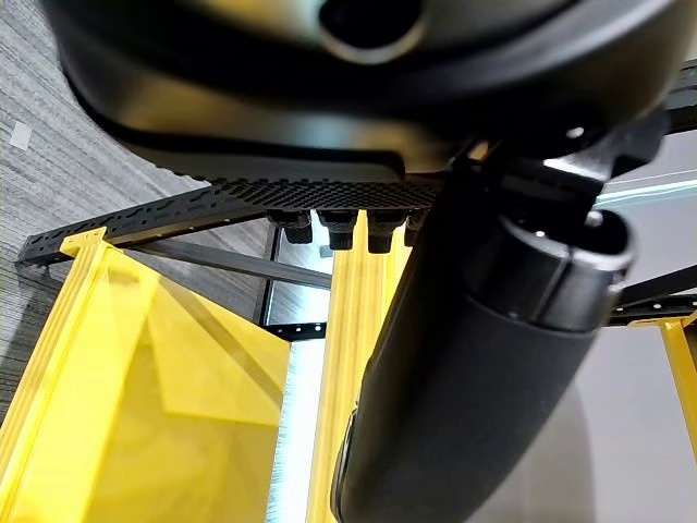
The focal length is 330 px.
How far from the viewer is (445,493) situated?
0.07 meters

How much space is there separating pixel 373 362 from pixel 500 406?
32mm

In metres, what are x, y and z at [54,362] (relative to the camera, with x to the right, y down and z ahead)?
(-0.342, 0.097, 0.360)

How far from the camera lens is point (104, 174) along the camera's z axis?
60.5 centimetres

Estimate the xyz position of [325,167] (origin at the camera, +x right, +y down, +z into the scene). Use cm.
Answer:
(-0.7, -2.0, 6.1)

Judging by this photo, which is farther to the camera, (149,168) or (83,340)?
(149,168)

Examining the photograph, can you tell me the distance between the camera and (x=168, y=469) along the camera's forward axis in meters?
0.46

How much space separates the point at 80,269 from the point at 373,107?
0.51 meters

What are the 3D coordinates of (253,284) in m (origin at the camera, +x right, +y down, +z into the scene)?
(-0.300, 0.028, 0.884)

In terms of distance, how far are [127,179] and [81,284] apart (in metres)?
0.34

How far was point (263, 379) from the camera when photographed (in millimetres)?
686

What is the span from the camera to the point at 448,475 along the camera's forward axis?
0.07 metres

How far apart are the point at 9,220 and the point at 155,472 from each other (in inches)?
16.54

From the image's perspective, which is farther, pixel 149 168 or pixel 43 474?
pixel 149 168

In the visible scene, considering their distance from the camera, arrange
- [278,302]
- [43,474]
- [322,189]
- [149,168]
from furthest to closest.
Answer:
[278,302] → [149,168] → [43,474] → [322,189]

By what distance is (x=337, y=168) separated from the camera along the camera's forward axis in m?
0.06

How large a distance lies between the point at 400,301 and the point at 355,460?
42 mm

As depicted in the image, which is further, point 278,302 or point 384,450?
point 278,302

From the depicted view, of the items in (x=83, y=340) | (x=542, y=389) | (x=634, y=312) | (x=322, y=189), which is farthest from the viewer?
(x=634, y=312)

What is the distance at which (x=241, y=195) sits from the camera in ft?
0.30

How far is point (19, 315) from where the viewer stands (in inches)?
18.50

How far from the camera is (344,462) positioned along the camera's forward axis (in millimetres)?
91

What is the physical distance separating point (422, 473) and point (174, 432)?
21.14 inches
